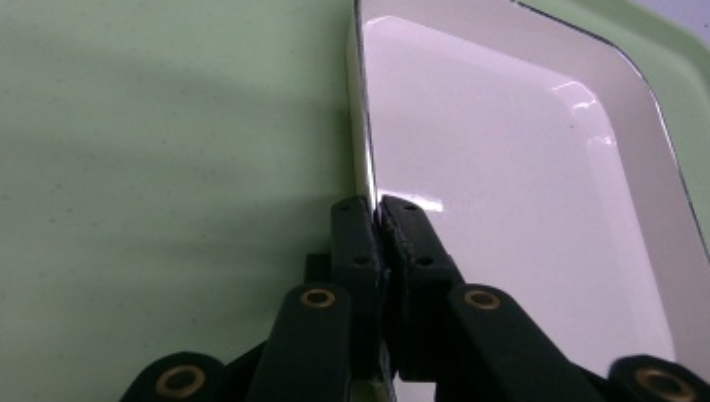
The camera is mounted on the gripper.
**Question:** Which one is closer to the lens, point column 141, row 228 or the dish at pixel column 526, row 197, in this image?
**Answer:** point column 141, row 228

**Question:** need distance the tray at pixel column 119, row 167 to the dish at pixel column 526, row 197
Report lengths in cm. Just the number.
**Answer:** 14

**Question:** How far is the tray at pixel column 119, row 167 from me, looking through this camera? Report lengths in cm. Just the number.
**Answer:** 10

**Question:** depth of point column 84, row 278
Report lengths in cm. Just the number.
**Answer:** 9

